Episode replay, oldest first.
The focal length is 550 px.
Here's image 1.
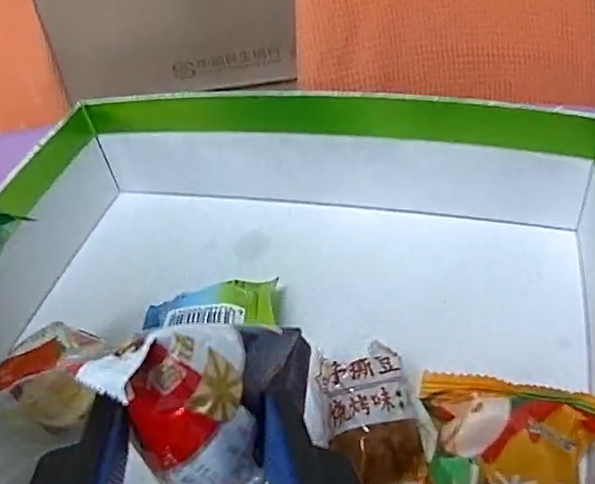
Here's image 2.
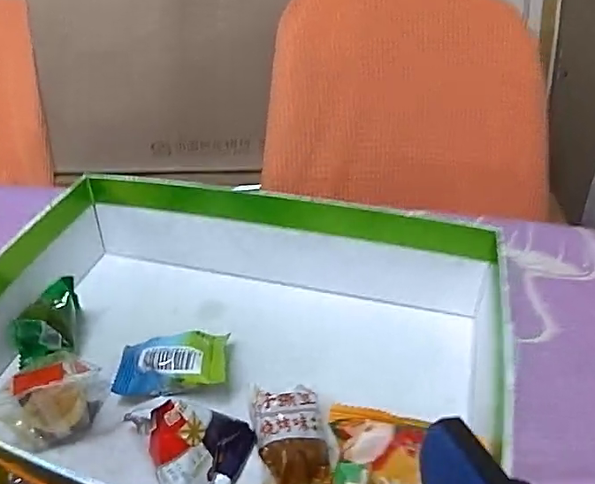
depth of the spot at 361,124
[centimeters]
66.0
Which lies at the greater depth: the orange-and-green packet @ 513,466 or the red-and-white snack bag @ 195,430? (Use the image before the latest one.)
orange-and-green packet
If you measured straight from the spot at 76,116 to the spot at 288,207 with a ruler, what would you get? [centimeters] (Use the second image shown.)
60.8
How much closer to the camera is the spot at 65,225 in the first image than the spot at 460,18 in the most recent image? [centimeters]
33.3
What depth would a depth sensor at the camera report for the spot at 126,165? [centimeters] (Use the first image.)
31.2
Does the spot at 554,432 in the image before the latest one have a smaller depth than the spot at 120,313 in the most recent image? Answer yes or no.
Yes.
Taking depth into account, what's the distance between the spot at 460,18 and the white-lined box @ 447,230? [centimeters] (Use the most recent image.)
42.3
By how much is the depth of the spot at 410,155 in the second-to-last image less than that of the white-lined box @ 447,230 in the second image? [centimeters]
5.2
